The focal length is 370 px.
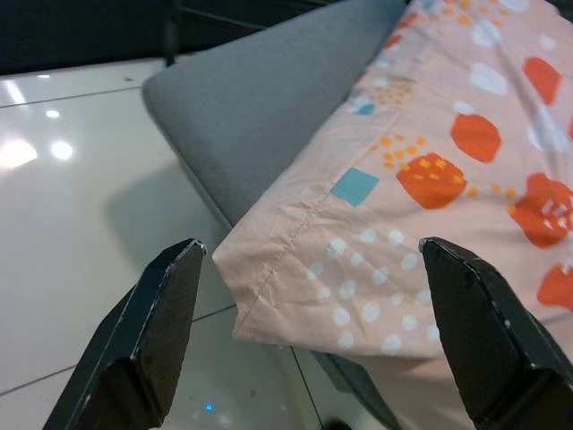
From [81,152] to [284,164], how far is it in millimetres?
577

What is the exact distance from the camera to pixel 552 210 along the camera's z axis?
1.079 feet

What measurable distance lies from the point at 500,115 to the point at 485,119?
19mm

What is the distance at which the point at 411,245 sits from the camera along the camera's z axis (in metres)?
0.285

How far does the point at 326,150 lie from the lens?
35.1cm

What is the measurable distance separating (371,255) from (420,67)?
24.7 cm

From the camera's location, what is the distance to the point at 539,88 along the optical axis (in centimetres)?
38.0

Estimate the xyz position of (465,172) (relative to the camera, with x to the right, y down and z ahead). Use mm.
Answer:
(154, -37, 319)

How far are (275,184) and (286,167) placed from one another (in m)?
0.108

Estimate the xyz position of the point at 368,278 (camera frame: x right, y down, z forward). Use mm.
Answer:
(60, 48, 277)

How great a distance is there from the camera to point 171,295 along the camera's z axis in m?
0.085

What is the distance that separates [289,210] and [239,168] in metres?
0.160

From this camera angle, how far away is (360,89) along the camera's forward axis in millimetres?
421

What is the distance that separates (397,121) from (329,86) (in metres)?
0.183

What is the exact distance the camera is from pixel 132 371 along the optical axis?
0.068 metres

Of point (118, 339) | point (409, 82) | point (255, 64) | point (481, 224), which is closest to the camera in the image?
point (118, 339)

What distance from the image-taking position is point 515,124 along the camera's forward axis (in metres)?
0.358

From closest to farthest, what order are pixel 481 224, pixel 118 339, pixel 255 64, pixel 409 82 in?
1. pixel 118 339
2. pixel 481 224
3. pixel 409 82
4. pixel 255 64

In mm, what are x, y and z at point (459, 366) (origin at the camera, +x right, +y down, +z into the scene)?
(42, 38, 90)

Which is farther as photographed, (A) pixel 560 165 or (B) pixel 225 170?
(B) pixel 225 170

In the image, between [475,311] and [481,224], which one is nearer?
[475,311]

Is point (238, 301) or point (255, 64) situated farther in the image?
point (255, 64)

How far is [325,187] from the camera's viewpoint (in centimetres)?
30.8
